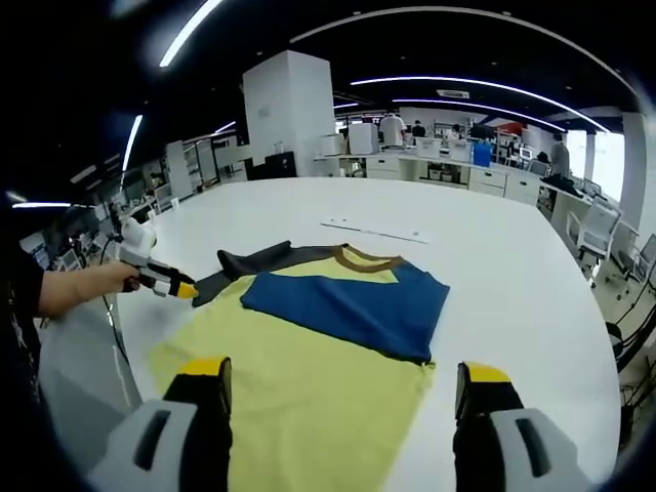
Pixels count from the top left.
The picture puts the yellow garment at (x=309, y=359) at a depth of 24 cm.
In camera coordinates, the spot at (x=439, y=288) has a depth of 32 cm.
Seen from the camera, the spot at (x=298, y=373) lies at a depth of 22 cm.
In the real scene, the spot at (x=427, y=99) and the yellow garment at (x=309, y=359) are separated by 695 cm, point to point.
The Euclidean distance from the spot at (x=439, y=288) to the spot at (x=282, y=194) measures 86 cm.
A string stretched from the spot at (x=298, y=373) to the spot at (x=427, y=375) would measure 15 cm.
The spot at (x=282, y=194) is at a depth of 97 cm.
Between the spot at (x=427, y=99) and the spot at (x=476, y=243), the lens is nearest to the spot at (x=476, y=243).
